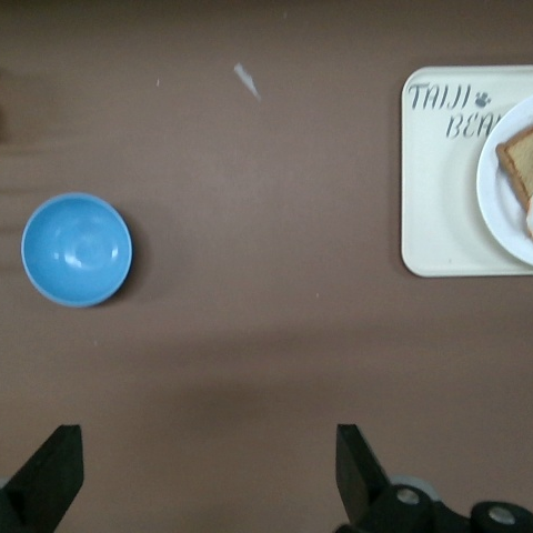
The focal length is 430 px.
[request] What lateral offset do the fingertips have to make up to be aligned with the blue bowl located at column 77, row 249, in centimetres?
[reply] 19.8 centimetres left
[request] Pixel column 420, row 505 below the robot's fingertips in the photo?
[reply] yes
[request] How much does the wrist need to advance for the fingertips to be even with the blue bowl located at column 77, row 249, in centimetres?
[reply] approx. 39.7 centimetres
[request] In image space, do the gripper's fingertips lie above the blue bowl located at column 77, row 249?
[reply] no
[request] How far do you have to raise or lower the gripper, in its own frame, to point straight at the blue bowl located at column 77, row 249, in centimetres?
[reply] 5.6 centimetres up
